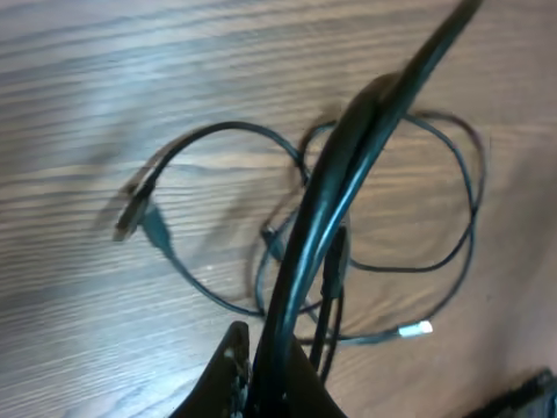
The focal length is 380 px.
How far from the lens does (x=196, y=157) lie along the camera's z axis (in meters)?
0.26

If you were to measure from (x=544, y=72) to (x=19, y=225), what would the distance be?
20.39 inches

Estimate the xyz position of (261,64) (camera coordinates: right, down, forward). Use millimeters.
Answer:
(-12, -103, 267)

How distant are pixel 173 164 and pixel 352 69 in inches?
6.37

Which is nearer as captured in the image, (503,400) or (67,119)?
(67,119)

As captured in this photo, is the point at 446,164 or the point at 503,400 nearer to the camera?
the point at 446,164

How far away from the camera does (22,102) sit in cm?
20.6

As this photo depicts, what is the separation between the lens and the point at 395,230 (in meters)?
0.36

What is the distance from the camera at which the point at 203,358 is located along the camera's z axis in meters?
0.29

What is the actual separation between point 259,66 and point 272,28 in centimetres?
2.8

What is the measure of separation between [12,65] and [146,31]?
77 mm

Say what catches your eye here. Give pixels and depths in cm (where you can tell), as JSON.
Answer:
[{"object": "dark plug", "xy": [137, 211], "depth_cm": 24.7}, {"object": "black cable", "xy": [331, 199]}]

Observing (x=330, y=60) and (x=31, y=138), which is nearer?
(x=31, y=138)

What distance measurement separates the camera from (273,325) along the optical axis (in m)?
0.07

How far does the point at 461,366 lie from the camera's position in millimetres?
463

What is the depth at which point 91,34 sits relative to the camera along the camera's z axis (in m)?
0.21

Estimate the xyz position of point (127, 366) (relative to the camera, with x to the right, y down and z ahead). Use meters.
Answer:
(-0.108, 0.113, 0.265)

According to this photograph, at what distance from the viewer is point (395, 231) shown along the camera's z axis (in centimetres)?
36.3
